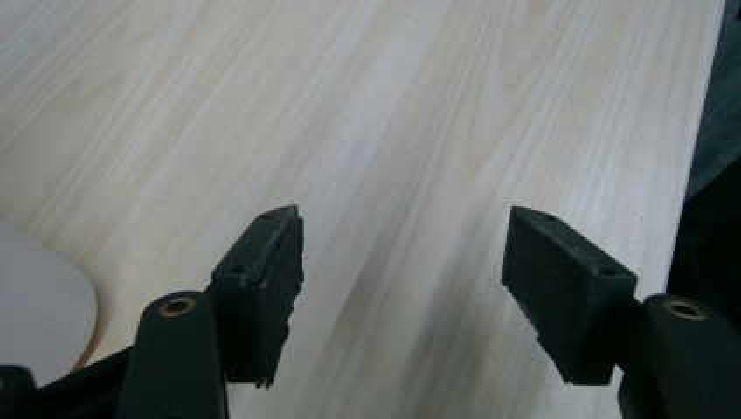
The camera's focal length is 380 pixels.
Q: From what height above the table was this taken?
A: The camera is at 12.7 centimeters.
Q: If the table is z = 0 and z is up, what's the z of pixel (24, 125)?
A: It's 0.0 centimeters up.
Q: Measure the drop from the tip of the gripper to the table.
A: I'd estimate 2.0 centimeters.
